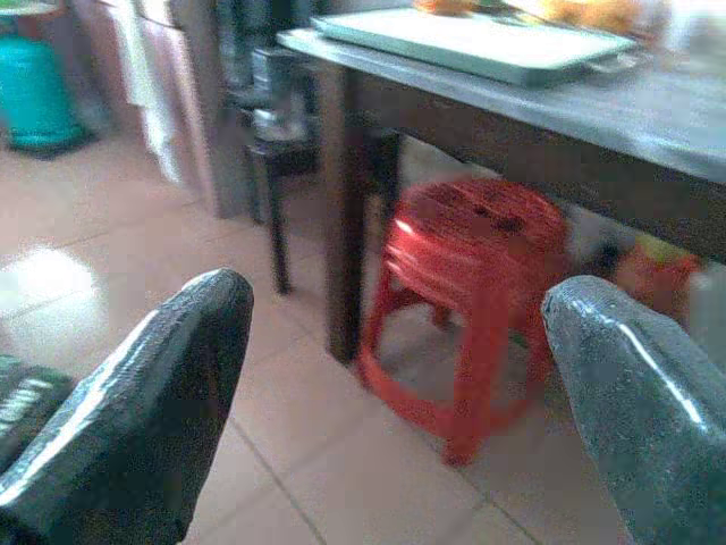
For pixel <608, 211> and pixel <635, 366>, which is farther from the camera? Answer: pixel <608, 211>
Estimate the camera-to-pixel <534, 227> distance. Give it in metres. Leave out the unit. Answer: 0.710
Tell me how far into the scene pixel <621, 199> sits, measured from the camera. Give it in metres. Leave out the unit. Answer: 0.424
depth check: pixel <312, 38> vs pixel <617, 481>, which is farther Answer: pixel <312, 38>
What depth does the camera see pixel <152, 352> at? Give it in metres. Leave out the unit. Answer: 0.066
